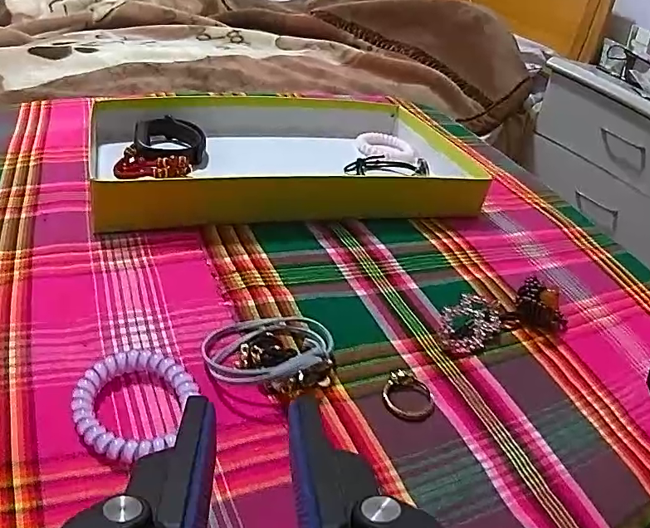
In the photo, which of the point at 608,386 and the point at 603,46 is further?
the point at 603,46

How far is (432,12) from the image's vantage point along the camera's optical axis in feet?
3.331

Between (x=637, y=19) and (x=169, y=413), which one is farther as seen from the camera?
(x=637, y=19)

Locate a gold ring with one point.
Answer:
(408, 400)

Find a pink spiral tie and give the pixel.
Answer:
(388, 144)

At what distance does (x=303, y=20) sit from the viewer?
111.7cm

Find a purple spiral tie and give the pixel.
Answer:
(130,404)

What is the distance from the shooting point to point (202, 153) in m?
0.363

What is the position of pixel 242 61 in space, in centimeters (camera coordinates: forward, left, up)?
(84.9, 13.8, 36.0)

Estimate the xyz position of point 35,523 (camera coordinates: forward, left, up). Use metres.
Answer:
(0.133, 0.093, -0.087)

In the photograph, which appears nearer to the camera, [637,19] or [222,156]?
[222,156]

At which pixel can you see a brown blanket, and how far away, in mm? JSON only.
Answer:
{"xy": [97, 47], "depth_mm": 776}

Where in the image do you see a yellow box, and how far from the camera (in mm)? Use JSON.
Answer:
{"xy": [288, 197], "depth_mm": 309}

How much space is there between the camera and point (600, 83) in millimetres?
868

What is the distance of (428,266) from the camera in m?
0.312

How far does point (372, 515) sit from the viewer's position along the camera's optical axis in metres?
0.077

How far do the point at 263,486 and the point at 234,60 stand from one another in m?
0.822

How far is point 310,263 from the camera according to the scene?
289 mm

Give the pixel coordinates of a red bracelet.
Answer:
[151,168]

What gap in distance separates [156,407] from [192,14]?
116.4 cm

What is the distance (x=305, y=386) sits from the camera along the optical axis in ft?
0.694

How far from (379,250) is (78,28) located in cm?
102.5

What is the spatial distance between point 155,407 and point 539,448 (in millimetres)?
168
